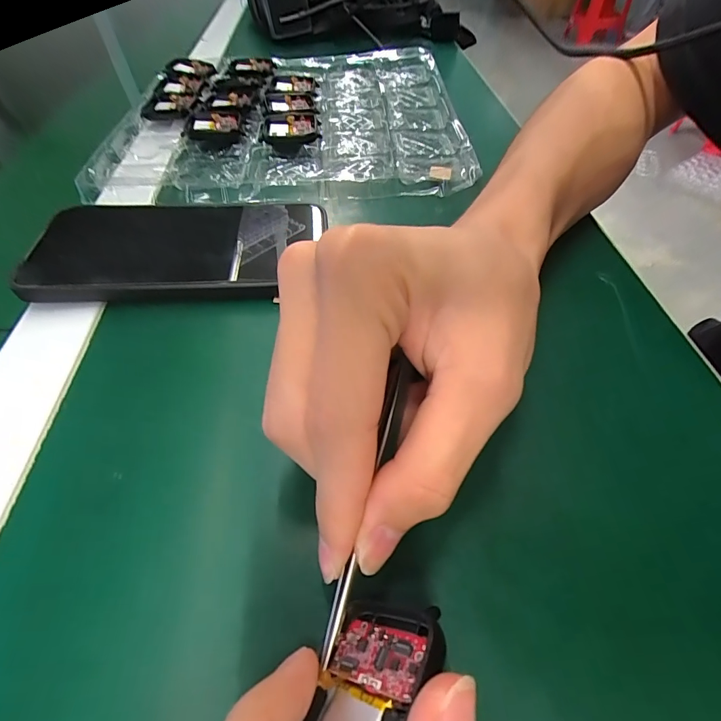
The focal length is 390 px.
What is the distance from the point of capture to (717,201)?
1.514 m

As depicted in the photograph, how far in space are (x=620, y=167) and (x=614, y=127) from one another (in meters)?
0.023

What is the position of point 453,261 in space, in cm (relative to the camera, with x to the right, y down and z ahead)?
(2.9, -3.1, 12.4)

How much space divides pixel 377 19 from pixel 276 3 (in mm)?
129

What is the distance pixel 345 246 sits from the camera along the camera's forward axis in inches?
4.17

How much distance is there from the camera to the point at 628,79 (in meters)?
0.261

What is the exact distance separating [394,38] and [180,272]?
21.33 inches

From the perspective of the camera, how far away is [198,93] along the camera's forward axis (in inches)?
14.71

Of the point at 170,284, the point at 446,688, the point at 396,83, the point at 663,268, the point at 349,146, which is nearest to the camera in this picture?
the point at 446,688

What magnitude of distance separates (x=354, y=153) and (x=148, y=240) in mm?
175

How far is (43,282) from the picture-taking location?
19.8 cm

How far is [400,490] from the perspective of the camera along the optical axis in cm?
11.2

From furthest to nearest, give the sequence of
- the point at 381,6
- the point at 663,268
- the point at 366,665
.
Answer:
1. the point at 663,268
2. the point at 381,6
3. the point at 366,665

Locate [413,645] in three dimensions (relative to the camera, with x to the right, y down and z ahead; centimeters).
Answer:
(1.4, 7.4, 10.3)

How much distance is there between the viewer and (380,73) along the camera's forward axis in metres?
0.407

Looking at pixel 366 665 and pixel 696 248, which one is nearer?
pixel 366 665

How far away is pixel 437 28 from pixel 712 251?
4.738ft

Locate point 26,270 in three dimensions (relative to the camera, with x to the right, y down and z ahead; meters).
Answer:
(-0.173, -0.047, 0.204)

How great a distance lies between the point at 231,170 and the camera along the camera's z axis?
0.964ft

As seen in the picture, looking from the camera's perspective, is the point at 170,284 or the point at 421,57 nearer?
the point at 170,284

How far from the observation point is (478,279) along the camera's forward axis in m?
0.126

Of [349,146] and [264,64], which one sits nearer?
[349,146]

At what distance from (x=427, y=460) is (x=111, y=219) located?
23.8 centimetres
